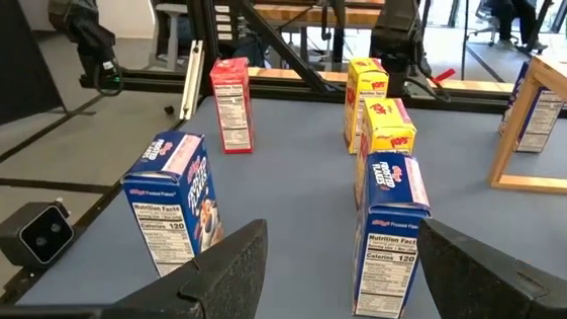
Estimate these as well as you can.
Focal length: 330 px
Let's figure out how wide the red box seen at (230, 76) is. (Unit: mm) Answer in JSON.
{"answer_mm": 45}
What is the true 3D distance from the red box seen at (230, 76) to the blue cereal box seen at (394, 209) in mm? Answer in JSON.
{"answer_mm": 308}
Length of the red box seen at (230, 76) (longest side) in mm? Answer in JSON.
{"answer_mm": 129}
